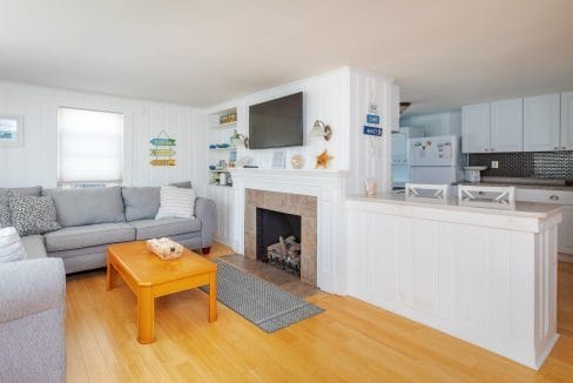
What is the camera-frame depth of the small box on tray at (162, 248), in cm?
284.0
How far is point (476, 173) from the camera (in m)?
5.277
